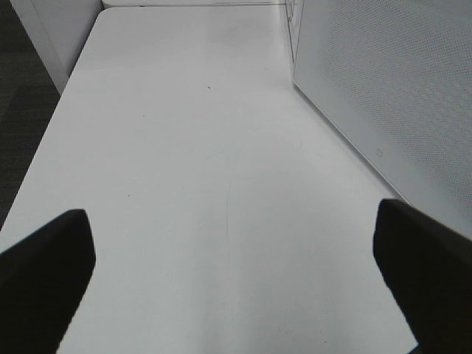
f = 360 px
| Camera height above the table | 35.6 cm. |
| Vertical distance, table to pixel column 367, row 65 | 11.9 cm. |
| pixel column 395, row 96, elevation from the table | 11.2 cm. |
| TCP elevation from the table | 24.2 cm. |
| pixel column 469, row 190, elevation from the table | 8.8 cm. |
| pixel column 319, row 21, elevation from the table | 12.2 cm. |
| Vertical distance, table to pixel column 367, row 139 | 3.9 cm. |
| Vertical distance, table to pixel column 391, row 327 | 0.0 cm. |
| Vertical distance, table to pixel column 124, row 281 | 0.0 cm. |
